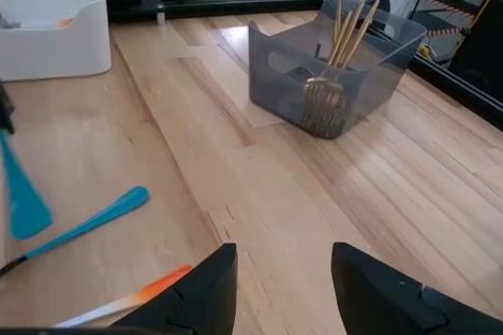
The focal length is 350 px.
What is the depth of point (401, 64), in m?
0.398
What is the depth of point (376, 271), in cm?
8.4
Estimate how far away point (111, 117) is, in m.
0.355
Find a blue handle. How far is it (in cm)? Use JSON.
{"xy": [136, 197], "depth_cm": 27.9}
